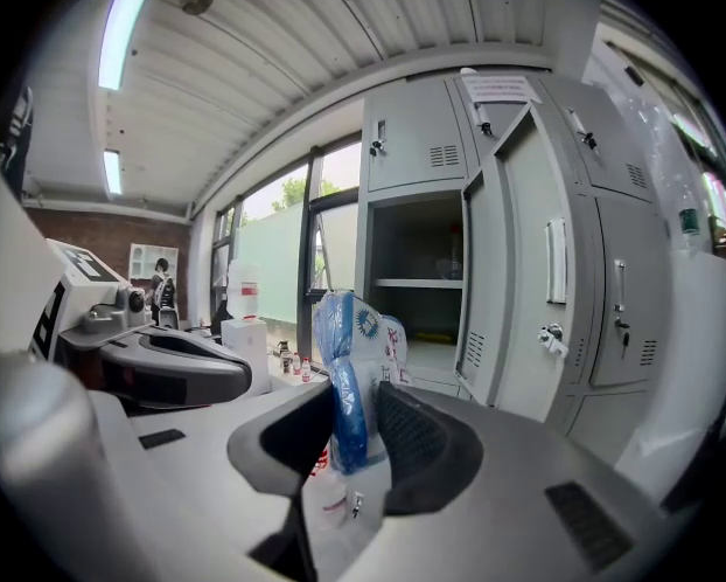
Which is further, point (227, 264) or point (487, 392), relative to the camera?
point (227, 264)

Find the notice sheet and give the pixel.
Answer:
(500, 88)

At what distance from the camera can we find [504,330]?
0.210m

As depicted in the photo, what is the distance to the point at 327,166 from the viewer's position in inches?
60.28

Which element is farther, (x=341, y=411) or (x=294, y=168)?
(x=294, y=168)

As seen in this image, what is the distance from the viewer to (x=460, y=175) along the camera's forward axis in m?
0.345

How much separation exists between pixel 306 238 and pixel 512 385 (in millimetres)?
1617

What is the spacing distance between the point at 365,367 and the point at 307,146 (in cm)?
216.6

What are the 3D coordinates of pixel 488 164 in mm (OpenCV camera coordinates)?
(215, -217, 227)

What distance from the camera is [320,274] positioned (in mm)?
1574

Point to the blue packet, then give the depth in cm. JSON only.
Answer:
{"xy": [342, 345], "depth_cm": 11.0}

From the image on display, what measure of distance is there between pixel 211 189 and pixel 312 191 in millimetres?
2184

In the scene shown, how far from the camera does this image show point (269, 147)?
4.829ft

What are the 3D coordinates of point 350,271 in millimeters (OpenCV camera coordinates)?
(-101, -159, 1439)

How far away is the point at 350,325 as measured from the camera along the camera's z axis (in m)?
0.116

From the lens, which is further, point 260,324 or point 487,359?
point 260,324

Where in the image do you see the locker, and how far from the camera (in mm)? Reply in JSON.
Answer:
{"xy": [412, 146], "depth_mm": 394}

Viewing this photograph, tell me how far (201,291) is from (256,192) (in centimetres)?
203.1

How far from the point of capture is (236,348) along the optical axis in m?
1.094

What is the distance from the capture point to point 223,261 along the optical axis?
96.57 inches
